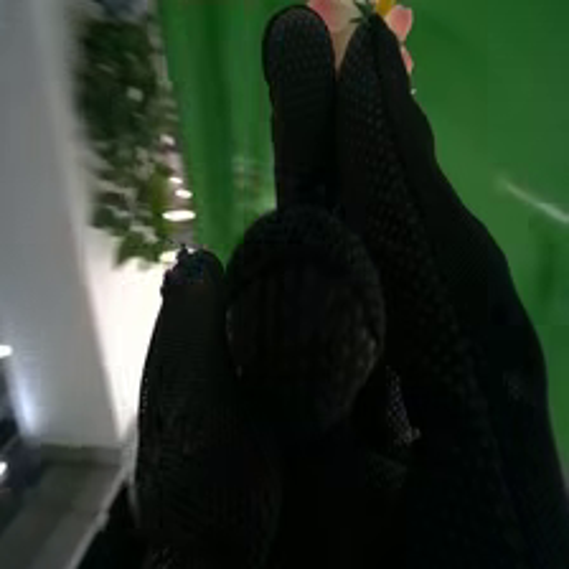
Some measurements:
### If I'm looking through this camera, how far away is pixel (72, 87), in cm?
231.8 cm

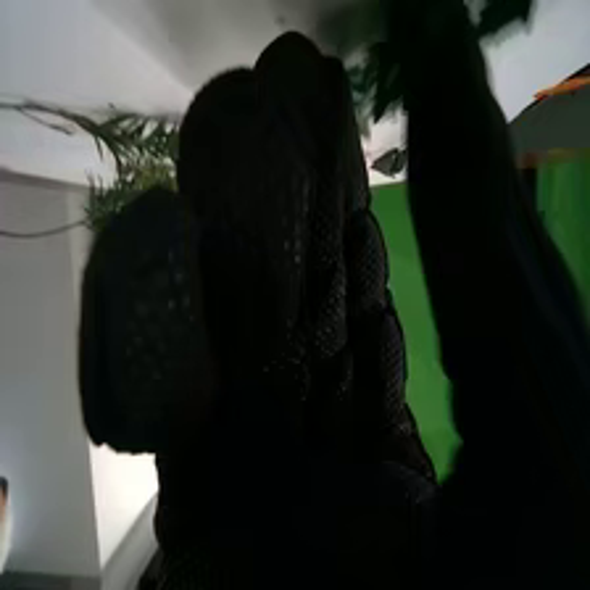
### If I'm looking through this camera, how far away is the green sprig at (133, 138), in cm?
13.2 cm

